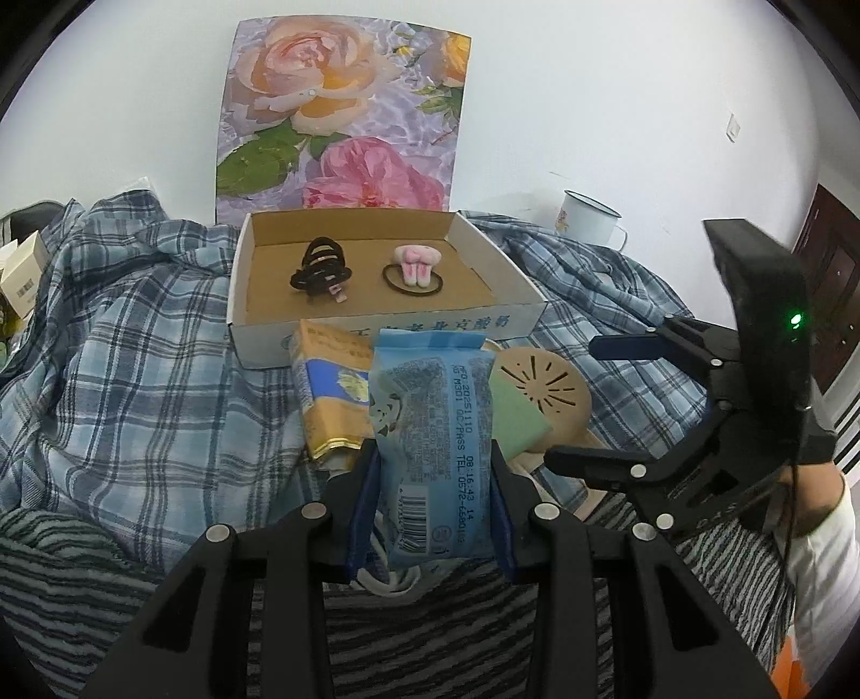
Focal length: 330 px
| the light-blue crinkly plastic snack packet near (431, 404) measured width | 0.034 m |
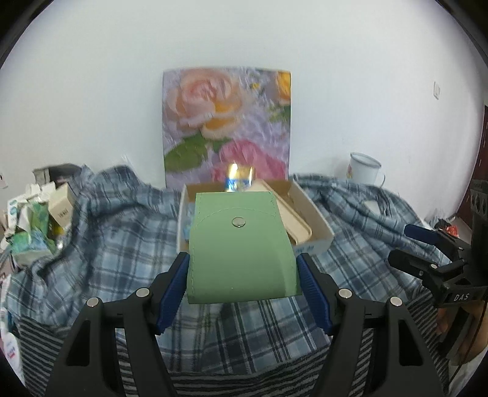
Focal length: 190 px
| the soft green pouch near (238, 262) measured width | 0.067 m |
